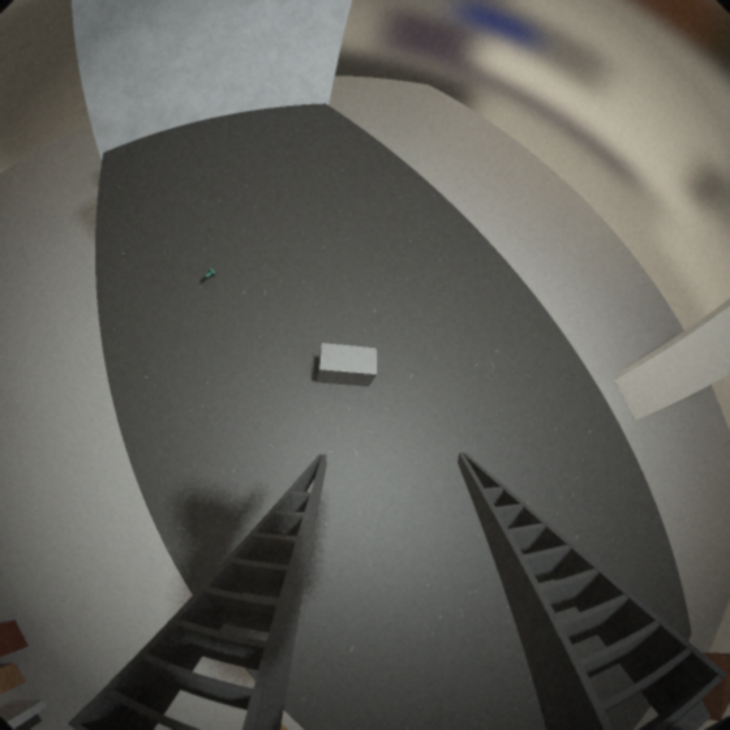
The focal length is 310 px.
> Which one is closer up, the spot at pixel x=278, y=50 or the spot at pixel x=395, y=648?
The spot at pixel x=395, y=648.
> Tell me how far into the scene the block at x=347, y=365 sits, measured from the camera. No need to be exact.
34cm.
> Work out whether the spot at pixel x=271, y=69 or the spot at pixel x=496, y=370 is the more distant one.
The spot at pixel x=271, y=69.
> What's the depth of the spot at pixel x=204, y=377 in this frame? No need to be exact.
34cm.
